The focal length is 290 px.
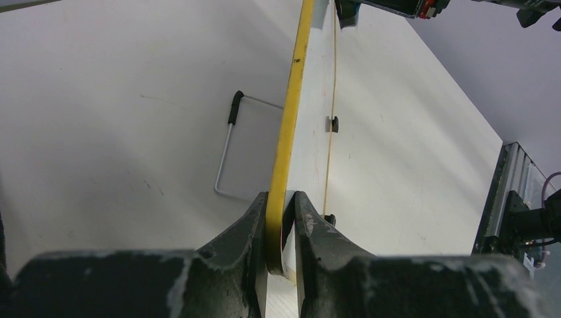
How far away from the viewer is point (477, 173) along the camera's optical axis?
2.151ft

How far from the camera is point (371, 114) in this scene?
541 mm

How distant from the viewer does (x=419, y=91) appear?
65.7 cm

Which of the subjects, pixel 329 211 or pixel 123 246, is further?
pixel 329 211

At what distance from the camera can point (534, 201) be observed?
2.424 ft

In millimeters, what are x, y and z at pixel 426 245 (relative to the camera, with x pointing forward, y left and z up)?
(488, -243, -147)

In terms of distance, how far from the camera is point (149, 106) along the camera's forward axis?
1.137 ft

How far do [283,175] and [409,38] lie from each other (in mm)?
769

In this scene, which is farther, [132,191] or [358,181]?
[358,181]

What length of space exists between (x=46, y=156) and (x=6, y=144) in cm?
3.2

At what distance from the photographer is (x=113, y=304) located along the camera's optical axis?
0.098 feet

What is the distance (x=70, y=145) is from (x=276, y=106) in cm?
26.4

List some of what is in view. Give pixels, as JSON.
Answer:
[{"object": "wire stand", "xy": [225, 152]}]

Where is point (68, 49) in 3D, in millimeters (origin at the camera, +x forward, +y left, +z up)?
(326, 249, 127)

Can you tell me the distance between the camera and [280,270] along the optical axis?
0.361 ft

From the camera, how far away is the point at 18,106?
284mm

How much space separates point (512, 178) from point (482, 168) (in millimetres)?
116

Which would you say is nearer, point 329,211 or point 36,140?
point 36,140
